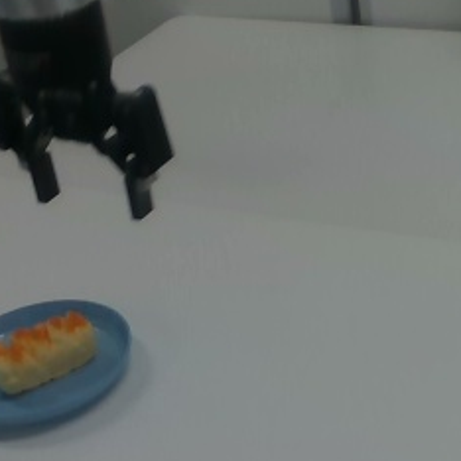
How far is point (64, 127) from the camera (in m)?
0.899
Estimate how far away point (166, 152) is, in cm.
89.1
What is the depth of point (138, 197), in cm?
90.9
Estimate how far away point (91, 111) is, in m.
0.877
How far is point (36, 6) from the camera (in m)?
0.813
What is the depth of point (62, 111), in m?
0.890
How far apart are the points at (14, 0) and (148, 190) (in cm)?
17.3
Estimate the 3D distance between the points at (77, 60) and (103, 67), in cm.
2.4
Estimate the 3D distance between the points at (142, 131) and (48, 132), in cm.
9.1
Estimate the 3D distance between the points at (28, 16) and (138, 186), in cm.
14.8
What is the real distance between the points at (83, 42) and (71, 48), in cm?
1.0
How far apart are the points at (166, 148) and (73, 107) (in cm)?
7.3
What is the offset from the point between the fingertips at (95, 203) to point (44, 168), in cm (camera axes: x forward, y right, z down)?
0.5, -4.2, -2.8
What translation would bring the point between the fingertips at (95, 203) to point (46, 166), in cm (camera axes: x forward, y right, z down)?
0.6, -4.0, -3.0
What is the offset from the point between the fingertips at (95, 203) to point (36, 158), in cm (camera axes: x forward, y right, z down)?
-0.4, -4.6, -3.5
